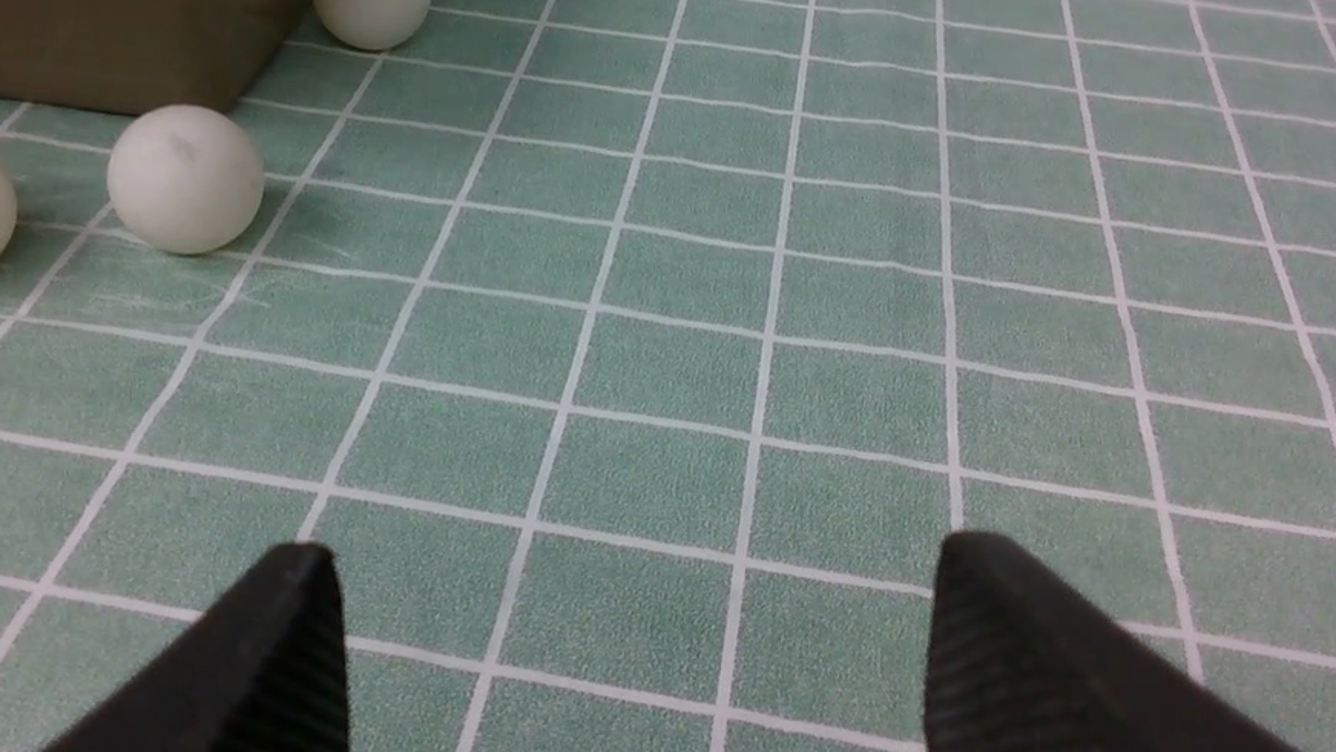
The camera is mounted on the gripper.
Along the camera's viewing axis, the small white plastic ball @ (187, 168) is 14 inches out.
